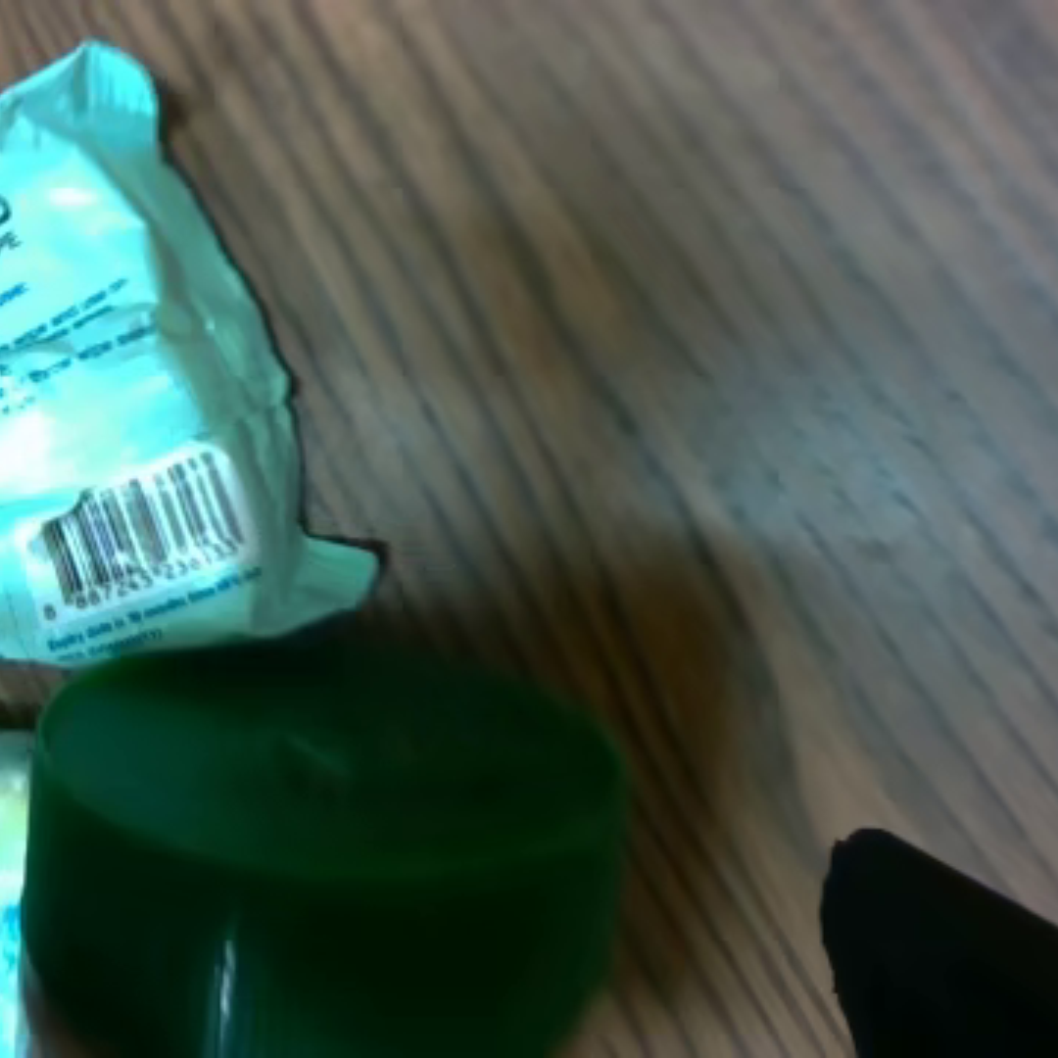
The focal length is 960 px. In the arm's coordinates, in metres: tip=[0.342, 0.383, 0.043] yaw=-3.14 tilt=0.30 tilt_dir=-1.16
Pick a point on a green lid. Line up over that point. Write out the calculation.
Green lid: at (327, 809)
Going straight down, the gripper lands at: (392, 873)
Offset right in the picture ≈ -0.007 m
Offset up in the picture ≈ 0.005 m
Picture right, in the arm's axes = (cos(yaw), sin(yaw)) = (cos(-3.14), sin(-3.14)) = (-1.000, -0.002)
Picture up, in the arm's axes = (-sin(yaw), cos(yaw)) = (0.002, -1.000)
Move = offset right * picture right + offset up * picture up = -0.007 * (-1.000, -0.002) + 0.005 * (0.002, -1.000) = (0.007, -0.005) m
Target = tip + move = (0.342, 0.383) + (0.007, -0.005) = (0.349, 0.378) m
Distance to move = sqrt(0.007^2 + (-0.005)^2) = 0.009 m
Already lined up (within 0.02 m)? 0.009 < 0.02, so yes
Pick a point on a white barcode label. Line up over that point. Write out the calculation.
White barcode label: at (151, 533)
Going straight down, the gripper lands at: (392, 873)
Offset right in the picture ≈ -0.034 m
Offset up in the picture ≈ 0.030 m
Picture right, in the arm's axes = (cos(yaw), sin(yaw)) = (cos(-3.14), sin(-3.14)) = (-1.000, -0.002)
Picture up, in the arm's axes = (-sin(yaw), cos(yaw)) = (0.002, -1.000)
Move = offset right * picture right + offset up * picture up = -0.034 * (-1.000, -0.002) + 0.030 * (0.002, -1.000) = (0.034, -0.030) m
Target = tip + move = (0.342, 0.383) + (0.034, -0.030) = (0.376, 0.353) m
Distance to move = sqrt(0.034^2 + (-0.030)^2) = 0.045 m
Already lined up (within 0.02 m)? 0.045 >= 0.02, so no
